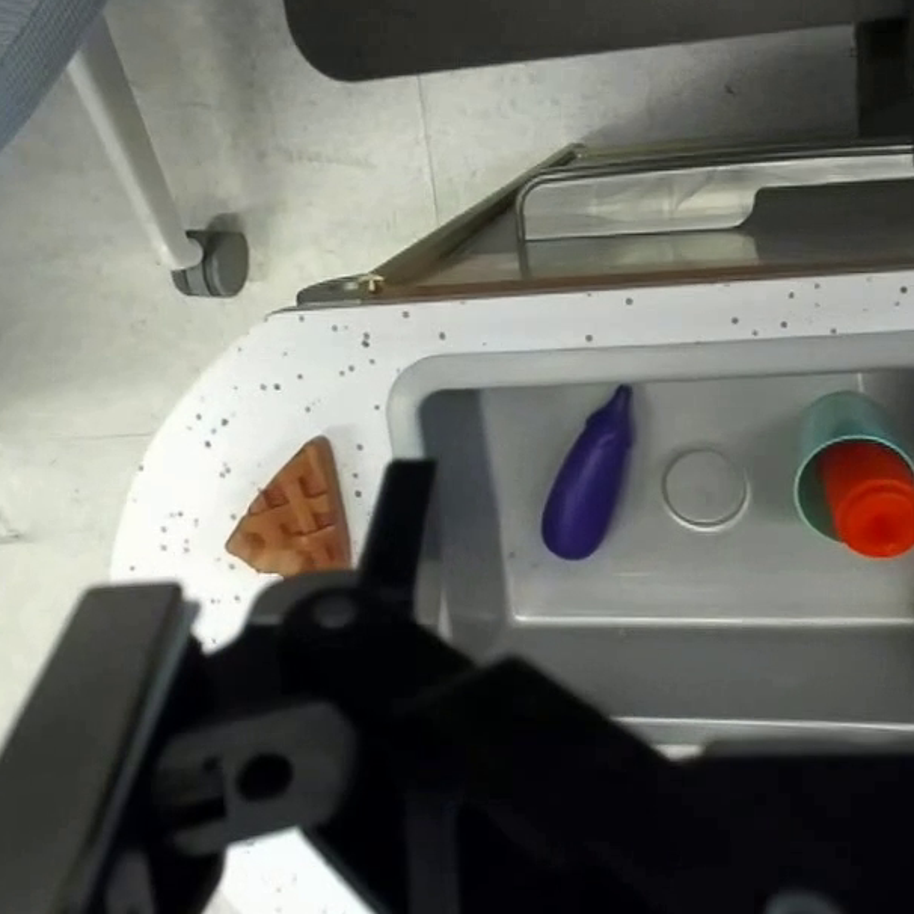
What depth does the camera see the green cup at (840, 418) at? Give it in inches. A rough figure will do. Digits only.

19

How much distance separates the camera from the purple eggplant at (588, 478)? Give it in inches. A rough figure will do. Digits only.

21

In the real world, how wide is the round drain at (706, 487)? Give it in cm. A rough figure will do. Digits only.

4

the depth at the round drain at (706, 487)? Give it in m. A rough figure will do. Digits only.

0.53

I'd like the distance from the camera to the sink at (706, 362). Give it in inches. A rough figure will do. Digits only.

17

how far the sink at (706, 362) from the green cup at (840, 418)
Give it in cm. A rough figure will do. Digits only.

7

